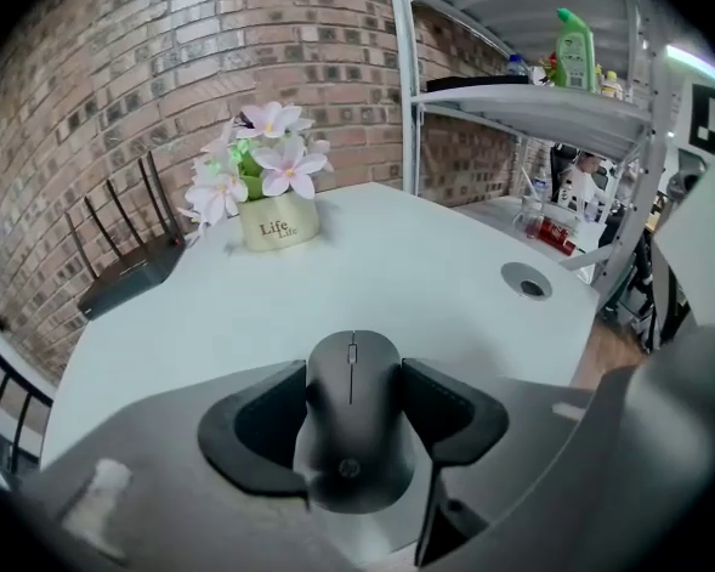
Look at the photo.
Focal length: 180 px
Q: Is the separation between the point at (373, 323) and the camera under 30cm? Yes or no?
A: Yes
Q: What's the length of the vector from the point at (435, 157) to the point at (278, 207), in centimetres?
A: 66.4cm
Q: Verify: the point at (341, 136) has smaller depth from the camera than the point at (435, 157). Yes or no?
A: Yes
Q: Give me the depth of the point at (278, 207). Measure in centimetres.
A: 22.2cm
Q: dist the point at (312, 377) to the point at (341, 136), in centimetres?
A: 56.5cm
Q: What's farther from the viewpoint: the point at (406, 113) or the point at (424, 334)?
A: The point at (406, 113)
